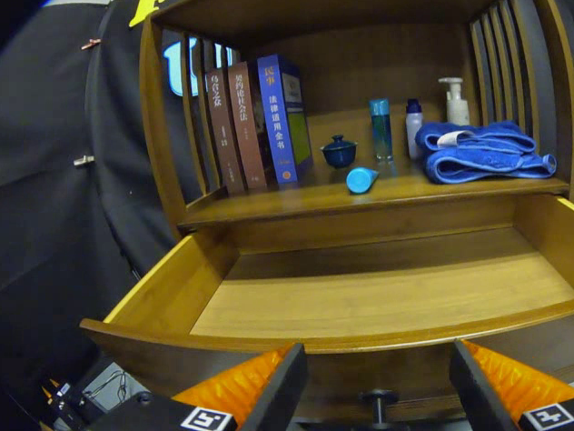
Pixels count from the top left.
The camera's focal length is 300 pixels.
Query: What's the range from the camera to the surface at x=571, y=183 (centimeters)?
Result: Around 22.8 cm.
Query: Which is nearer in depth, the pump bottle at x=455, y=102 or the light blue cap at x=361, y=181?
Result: The light blue cap.
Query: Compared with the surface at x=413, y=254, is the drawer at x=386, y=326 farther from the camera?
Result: No.
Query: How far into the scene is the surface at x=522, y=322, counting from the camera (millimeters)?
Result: Around 108 mm.
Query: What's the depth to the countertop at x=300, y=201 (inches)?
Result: Around 15.2 in.
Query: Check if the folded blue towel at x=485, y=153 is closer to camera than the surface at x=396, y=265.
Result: Yes.
